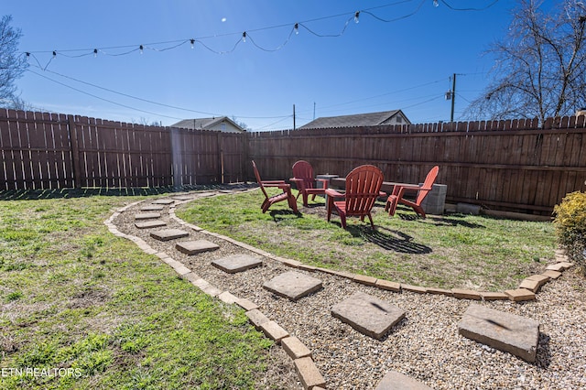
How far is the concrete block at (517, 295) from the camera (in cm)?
200.0
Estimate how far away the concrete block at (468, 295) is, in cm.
202.7
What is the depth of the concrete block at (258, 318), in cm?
166.4
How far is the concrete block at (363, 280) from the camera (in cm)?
222.3
